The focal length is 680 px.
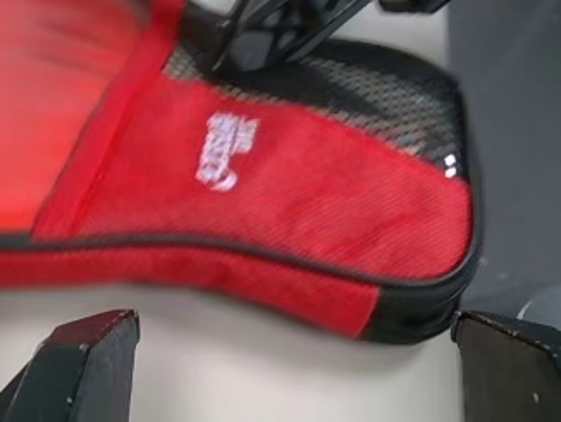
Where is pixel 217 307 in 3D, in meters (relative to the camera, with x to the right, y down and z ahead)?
(-0.019, 0.029, 0.200)

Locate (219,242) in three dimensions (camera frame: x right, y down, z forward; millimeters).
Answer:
(-17, 9, 187)

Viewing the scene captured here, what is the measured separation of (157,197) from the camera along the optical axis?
19.2 cm

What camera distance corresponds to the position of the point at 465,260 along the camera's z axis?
0.21 metres

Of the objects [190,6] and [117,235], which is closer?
[117,235]

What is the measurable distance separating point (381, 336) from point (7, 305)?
0.11m

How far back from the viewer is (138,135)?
208mm

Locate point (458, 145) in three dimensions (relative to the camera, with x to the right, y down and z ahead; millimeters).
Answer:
(62, -22, 245)

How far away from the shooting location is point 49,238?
17.4 cm

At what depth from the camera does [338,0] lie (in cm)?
23.6

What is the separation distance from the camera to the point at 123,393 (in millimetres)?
88

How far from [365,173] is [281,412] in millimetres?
80

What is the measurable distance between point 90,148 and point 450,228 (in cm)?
11.1

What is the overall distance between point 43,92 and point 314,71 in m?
0.09

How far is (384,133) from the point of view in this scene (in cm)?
23.6

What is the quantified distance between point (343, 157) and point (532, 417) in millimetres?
146

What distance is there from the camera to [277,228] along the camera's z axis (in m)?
0.20

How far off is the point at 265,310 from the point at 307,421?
37 mm

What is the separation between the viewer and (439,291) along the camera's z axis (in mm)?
198
